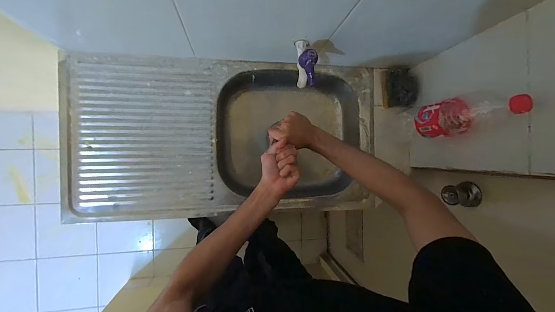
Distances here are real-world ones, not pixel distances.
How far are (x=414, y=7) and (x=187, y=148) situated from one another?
594 mm

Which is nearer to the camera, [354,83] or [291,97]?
[354,83]

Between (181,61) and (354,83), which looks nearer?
(181,61)

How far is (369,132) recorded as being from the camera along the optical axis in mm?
692

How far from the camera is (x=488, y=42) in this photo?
50.8 cm

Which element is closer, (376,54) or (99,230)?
(376,54)

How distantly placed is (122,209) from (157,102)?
28.2 cm

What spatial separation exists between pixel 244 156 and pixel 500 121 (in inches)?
24.30

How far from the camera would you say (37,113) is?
4.180 ft

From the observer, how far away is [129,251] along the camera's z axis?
55.73 inches

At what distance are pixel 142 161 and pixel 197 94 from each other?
8.55 inches

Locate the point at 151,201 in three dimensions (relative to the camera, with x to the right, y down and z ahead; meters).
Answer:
(-0.319, 0.116, 0.605)

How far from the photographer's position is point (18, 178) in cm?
131.2

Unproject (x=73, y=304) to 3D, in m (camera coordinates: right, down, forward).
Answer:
(-1.180, 0.858, 1.387)

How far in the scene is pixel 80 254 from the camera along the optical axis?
1.342m

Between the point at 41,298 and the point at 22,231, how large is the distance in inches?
16.15

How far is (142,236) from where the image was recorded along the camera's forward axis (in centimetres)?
142.5

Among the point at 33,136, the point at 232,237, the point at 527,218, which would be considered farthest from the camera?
the point at 33,136

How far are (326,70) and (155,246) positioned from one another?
55.01 inches

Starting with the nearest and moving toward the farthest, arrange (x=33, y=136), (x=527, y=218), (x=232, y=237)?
(x=232, y=237) → (x=527, y=218) → (x=33, y=136)

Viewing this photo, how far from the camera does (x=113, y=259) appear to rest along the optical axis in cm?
139.6

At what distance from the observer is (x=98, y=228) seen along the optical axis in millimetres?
1385

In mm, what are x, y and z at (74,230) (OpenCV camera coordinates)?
(-1141, 421, 1349)
